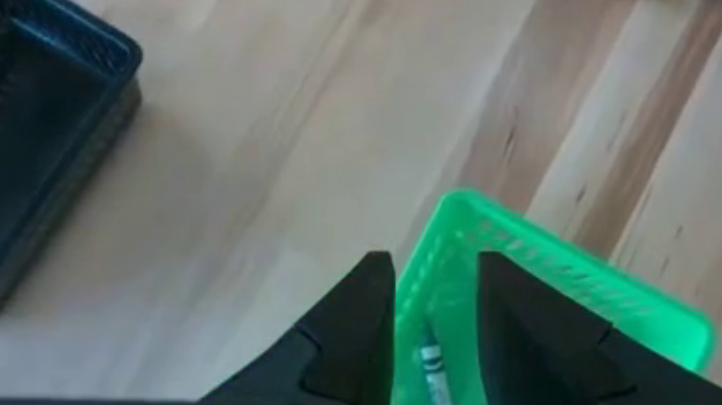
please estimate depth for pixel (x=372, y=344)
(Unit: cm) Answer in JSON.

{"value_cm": 7.1}

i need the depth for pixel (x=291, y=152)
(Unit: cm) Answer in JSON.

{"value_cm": 28.6}

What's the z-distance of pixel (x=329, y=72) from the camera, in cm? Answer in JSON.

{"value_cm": 29.0}

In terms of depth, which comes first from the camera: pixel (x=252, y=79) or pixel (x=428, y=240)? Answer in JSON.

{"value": "pixel (x=428, y=240)"}

